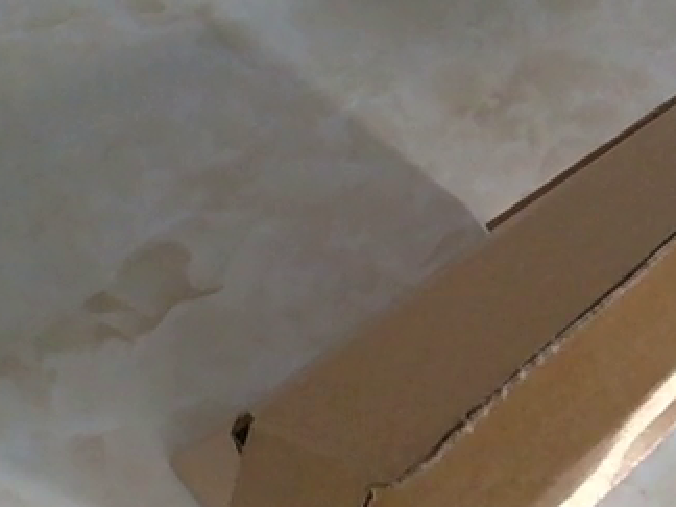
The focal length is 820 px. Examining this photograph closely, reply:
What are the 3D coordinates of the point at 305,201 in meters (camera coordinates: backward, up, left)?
(-0.313, 0.019, 0.012)

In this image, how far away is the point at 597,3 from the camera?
0.38 meters

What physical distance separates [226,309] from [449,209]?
0.320 ft

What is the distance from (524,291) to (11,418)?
19.7 cm

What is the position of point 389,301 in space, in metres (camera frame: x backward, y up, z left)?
(-0.309, -0.018, -0.020)

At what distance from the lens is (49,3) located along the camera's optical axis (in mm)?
311

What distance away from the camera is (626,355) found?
0.15 meters

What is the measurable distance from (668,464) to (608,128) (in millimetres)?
146

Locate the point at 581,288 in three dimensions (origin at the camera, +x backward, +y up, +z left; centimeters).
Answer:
(-12.0, -0.5, -3.6)

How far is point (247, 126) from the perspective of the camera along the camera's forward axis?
316 mm

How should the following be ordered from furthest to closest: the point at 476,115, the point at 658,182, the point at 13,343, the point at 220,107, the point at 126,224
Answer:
1. the point at 476,115
2. the point at 220,107
3. the point at 126,224
4. the point at 13,343
5. the point at 658,182

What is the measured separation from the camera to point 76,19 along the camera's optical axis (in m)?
0.31

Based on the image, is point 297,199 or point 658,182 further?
point 297,199

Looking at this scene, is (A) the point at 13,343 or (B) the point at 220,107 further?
(B) the point at 220,107

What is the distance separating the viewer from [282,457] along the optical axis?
0.12 metres

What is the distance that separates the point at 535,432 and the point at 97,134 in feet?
0.70

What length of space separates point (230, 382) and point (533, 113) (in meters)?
0.17

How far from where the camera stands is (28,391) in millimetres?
270

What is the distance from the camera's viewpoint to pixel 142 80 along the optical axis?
0.31 m

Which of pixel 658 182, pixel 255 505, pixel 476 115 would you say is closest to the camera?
pixel 255 505

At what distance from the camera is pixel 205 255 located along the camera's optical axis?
298 mm

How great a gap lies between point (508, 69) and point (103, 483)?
0.23 metres
